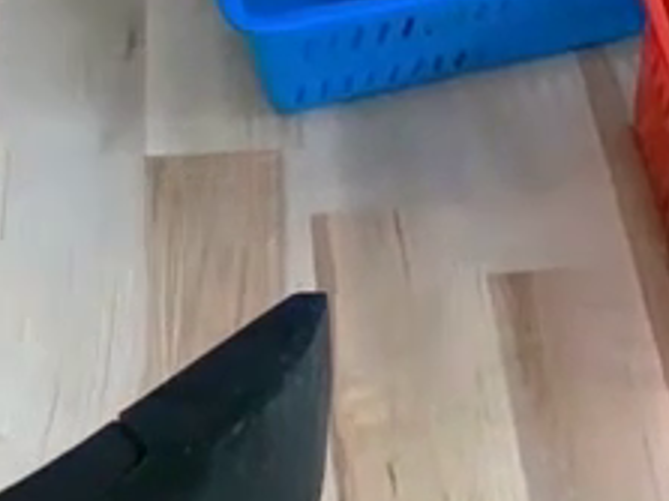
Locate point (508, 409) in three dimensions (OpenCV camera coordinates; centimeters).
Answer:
(4.5, 4.1, 25.1)

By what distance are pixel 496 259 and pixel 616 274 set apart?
3.5cm

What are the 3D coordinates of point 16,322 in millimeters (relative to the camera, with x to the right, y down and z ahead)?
(-79, 17, 256)

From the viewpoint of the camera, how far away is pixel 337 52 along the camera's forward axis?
0.26m

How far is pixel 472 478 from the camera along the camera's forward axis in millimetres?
243

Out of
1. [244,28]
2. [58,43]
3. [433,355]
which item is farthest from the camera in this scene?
[58,43]

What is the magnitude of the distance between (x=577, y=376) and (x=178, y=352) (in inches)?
4.08

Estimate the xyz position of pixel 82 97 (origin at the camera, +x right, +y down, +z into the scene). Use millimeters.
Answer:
(-72, -45, 288)

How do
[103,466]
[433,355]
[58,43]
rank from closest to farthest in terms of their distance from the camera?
[103,466] < [433,355] < [58,43]

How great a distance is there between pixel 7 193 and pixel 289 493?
0.675 ft

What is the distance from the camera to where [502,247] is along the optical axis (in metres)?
0.27

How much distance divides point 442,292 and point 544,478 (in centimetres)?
5.5

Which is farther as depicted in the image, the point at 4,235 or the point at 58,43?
the point at 58,43

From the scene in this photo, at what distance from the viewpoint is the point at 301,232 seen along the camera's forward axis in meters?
0.27

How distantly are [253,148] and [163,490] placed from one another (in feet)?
0.72

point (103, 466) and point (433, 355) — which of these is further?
point (433, 355)

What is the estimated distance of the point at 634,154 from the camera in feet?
0.95

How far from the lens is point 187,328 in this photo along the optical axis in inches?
10.16

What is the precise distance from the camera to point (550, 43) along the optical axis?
29.3 cm

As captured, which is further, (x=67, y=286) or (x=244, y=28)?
(x=67, y=286)

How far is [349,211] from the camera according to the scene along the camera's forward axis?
276 millimetres

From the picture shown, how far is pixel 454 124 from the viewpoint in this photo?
0.29 meters

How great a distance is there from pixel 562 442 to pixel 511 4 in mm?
119
